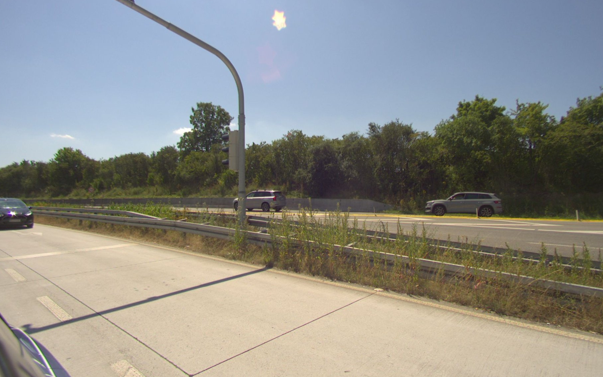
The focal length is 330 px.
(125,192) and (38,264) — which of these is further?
(125,192)

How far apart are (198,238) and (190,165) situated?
3372 cm

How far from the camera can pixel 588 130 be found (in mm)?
24916

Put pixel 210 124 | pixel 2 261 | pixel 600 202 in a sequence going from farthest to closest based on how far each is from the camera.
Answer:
1. pixel 210 124
2. pixel 600 202
3. pixel 2 261

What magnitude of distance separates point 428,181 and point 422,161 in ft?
9.48

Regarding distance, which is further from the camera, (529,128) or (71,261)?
(529,128)

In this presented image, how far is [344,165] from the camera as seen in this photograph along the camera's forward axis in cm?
3148

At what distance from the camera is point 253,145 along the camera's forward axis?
37.0 m

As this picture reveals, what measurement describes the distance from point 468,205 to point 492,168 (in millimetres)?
7644

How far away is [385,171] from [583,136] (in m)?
16.5

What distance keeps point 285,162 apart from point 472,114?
17.9m

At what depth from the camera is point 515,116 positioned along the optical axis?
2868 cm

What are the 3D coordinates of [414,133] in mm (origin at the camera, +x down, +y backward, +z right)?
(-5192, -31747, 10881)

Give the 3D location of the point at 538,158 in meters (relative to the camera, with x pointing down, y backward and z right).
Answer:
(-2.75, -31.05, 22.35)

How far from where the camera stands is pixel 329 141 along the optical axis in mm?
31400

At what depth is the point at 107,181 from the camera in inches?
2069

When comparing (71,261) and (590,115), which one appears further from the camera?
(590,115)

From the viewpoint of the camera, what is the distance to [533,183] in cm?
2769

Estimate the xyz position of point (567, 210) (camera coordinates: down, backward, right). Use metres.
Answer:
(1.62, -24.52, 19.83)

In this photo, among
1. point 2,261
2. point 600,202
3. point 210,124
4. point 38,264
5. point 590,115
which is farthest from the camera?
point 210,124

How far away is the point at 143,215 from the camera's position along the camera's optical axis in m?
14.2

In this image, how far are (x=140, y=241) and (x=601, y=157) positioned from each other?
32614mm

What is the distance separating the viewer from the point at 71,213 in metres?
18.1
